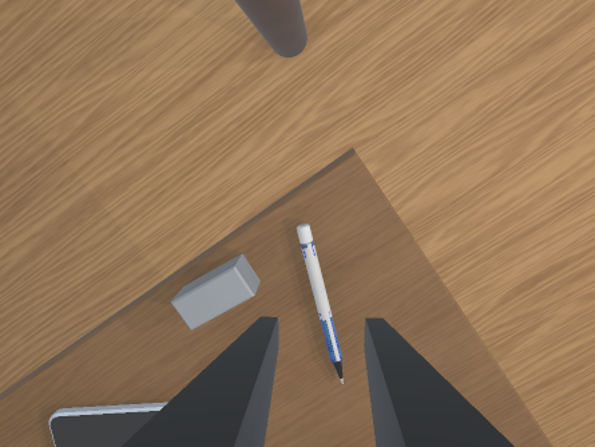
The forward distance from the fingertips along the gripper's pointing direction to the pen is 13.5 centimetres.
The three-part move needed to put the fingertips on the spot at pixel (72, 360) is 18.7 centimetres left, 10.5 centimetres down and 14.3 centimetres forward.
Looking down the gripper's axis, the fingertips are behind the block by 11.6 centimetres.
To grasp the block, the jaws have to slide left.
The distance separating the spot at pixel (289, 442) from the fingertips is 22.9 centimetres.
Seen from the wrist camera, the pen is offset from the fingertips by 0.2 centimetres left.
